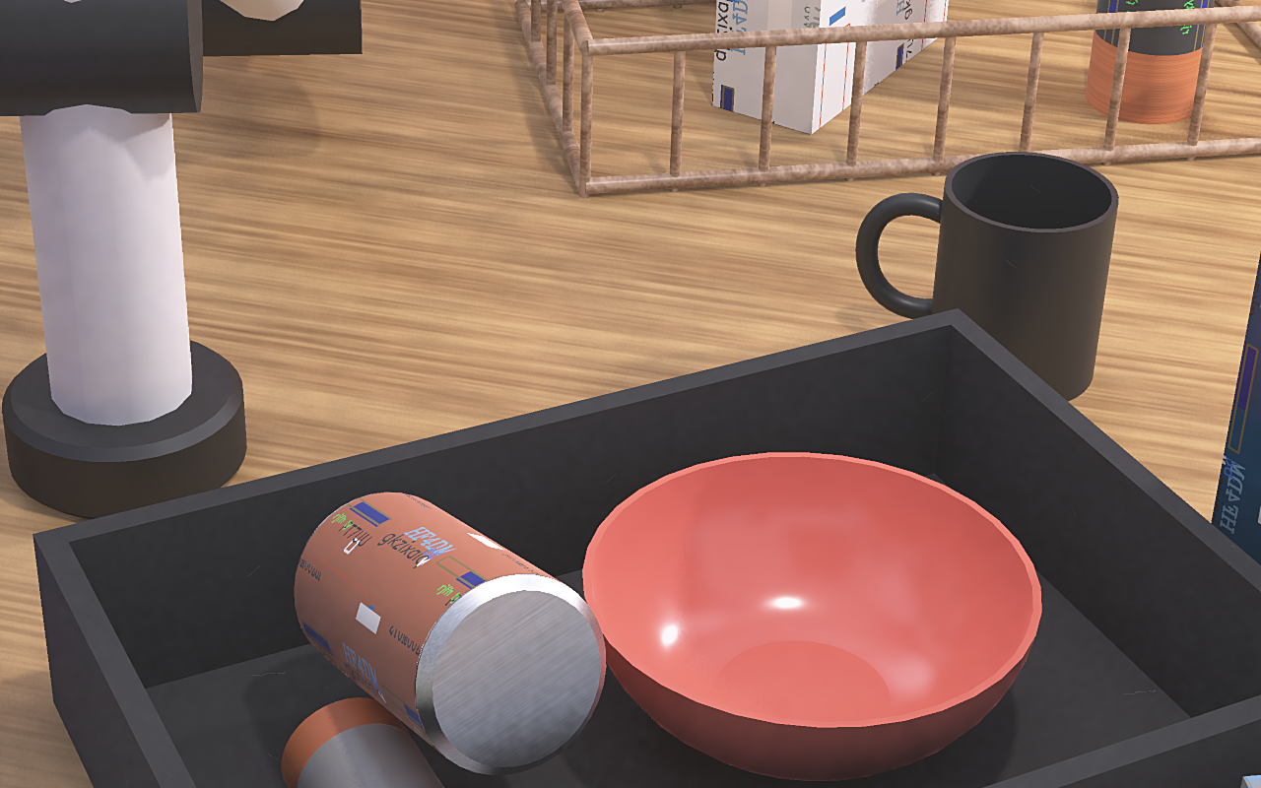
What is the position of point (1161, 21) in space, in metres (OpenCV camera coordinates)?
(0.265, -0.186, 1.252)

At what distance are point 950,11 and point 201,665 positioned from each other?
0.713m

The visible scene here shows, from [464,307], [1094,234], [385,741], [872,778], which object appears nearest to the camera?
[385,741]

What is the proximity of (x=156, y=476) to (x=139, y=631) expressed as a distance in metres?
0.110

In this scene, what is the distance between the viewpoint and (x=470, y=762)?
789 mm

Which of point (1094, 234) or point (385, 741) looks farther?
point (1094, 234)

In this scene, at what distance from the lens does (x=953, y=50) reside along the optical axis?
4.074ft

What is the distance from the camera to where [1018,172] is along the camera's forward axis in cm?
111.2

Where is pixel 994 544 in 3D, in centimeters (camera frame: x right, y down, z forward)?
(13.3, 5.5, 91.7)

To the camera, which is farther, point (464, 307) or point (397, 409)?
point (464, 307)

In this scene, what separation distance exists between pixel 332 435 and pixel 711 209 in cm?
26.9

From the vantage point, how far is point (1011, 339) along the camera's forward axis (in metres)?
1.076

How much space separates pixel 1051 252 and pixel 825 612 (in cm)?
20.3

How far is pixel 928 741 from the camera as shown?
0.836 meters

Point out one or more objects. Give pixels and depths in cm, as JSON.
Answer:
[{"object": "mug", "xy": [1010, 264], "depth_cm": 105.7}]

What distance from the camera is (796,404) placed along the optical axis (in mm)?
989

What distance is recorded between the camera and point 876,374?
1001mm

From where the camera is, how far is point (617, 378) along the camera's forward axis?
110.6 centimetres
